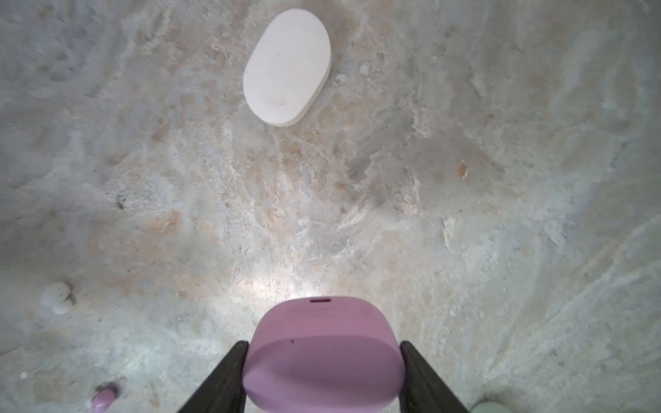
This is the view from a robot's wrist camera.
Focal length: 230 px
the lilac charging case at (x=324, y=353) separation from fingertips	0.9 in.
